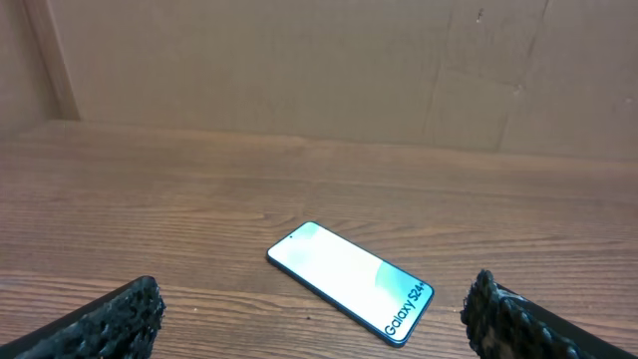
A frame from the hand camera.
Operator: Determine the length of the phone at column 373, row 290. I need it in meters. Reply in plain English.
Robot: Along its longest axis, the phone at column 373, row 290 measures 0.152 metres.
